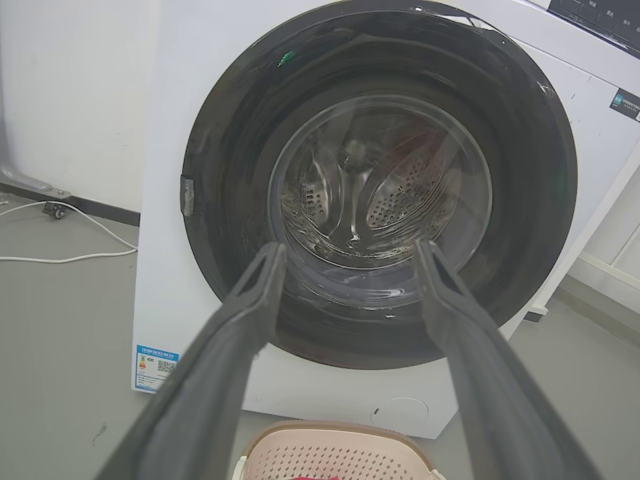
### what depth is the surface at 494,239 at
around 43 cm

### Camera distance of the surface at 97,329?
around 75 cm

### What's the distance to the surface at 394,265 from the camera position?
around 54 cm

### So how far away from us is the surface at 434,26 in this picture?
around 31 cm

### Is the surface at 267,229 out past 85 cm from the camera?
no

